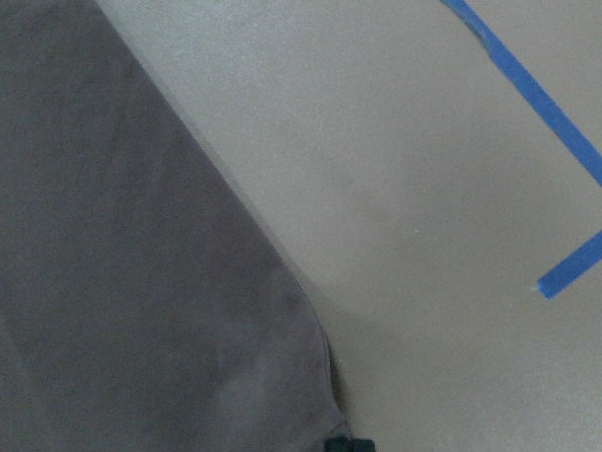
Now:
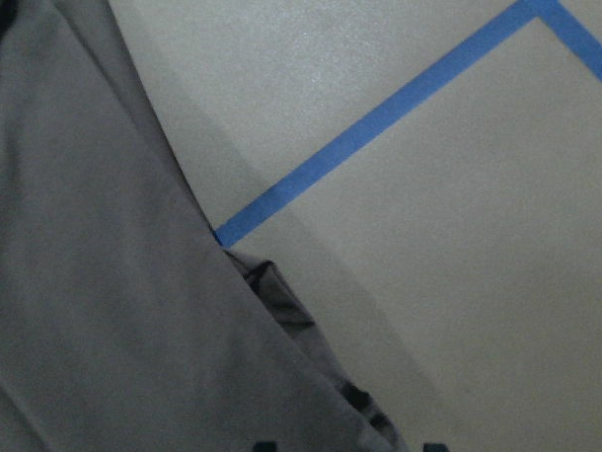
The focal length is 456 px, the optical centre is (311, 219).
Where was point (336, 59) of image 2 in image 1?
out of view
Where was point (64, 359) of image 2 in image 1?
out of view
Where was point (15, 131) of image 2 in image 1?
out of view
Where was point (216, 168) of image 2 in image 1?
out of view
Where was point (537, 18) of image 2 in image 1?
out of view
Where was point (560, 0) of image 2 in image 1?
out of view
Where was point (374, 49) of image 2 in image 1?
out of view
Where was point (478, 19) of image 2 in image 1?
out of view
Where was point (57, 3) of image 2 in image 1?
out of view
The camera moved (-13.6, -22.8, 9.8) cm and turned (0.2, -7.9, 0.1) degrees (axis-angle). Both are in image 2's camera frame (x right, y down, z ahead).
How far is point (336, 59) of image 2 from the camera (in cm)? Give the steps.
Match in image 1: out of view, so can't triangulate
Depth ≈ 19.5 cm
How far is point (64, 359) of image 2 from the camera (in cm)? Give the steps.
Match in image 1: out of view, so can't triangulate
Depth ≈ 19.5 cm
